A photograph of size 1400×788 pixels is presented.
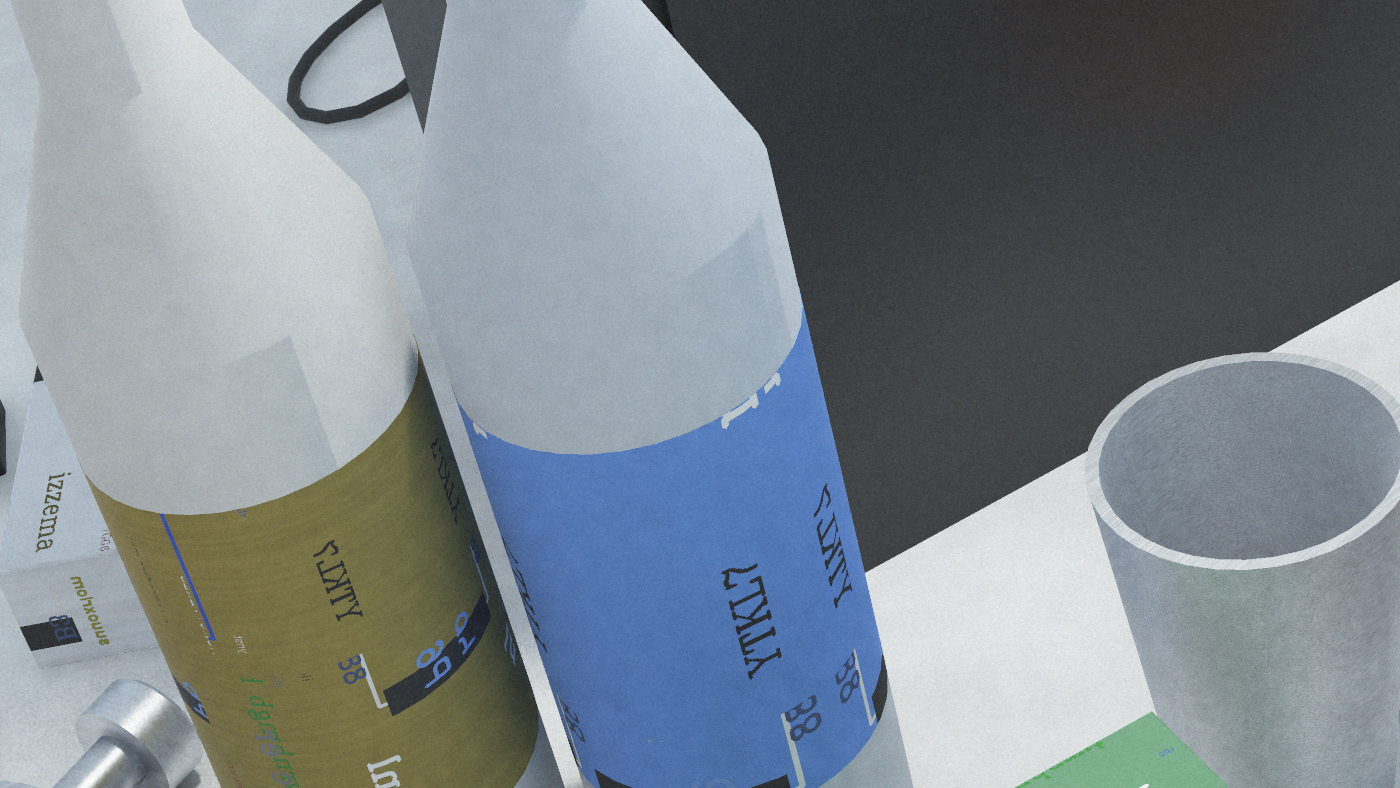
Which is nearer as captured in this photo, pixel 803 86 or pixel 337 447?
pixel 337 447

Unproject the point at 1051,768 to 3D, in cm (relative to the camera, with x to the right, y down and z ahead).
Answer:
(7.2, 7.7, 62.1)

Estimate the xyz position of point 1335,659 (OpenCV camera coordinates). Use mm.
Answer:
(134, 56, 641)

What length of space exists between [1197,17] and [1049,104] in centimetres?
4.5

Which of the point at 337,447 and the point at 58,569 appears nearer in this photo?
the point at 337,447

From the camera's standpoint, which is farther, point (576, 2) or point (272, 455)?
point (272, 455)

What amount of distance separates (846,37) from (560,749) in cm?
19.5

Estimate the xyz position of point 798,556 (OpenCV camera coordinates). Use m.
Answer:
(0.021, 0.035, 0.646)

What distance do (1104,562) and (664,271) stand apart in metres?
0.228

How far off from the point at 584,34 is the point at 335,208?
2.82 inches

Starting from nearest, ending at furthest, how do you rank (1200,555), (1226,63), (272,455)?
(272,455) → (1200,555) → (1226,63)

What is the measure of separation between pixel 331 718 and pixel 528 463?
0.268ft

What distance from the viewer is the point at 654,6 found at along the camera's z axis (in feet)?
2.223

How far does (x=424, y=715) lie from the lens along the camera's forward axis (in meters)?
0.669

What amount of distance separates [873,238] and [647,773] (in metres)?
0.148

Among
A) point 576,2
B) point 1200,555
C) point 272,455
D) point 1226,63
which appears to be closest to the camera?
point 576,2

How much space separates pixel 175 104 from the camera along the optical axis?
58.9cm

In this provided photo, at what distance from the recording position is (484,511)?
2.766 feet

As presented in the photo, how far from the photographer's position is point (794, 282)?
2.064 feet

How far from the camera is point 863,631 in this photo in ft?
2.228

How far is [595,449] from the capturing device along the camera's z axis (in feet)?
2.006

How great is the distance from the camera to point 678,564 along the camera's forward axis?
2.070ft

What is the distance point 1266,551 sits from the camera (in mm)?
696
